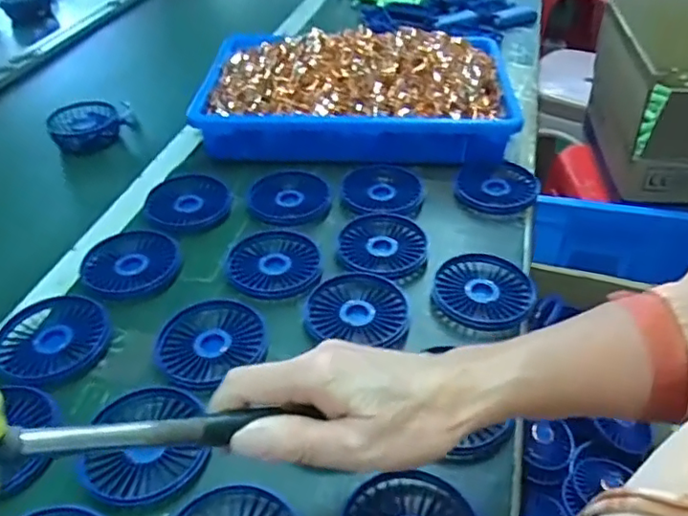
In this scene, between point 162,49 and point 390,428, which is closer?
point 390,428

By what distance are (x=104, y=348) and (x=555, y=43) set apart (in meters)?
2.44

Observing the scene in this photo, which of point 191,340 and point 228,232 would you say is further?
point 228,232

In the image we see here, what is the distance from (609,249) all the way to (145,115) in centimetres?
117.6

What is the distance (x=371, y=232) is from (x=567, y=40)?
86.05 inches

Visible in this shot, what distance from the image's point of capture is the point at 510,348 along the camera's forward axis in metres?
0.32

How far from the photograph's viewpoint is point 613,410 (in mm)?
331

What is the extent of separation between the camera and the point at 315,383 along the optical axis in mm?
289

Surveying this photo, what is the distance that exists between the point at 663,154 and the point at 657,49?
312mm

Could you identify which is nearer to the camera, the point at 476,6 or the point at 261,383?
the point at 261,383

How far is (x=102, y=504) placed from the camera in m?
0.37

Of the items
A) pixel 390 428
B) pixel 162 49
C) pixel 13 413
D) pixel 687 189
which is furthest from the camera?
pixel 162 49

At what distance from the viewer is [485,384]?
0.30 metres

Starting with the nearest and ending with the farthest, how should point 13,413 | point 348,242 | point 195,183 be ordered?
point 13,413
point 348,242
point 195,183

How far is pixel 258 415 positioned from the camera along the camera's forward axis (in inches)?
11.90

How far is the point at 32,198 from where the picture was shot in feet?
3.75

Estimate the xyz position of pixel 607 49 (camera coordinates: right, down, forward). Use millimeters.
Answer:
(485, -384, 1081)

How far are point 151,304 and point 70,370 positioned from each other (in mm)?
86

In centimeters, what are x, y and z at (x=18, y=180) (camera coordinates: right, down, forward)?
(-61.5, -14.6, 112.3)

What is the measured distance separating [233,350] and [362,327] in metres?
0.11

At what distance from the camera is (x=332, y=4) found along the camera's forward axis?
111.3cm

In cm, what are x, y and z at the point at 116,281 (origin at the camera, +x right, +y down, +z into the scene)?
(-19.8, 2.1, 51.5)

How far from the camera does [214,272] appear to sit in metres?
0.55
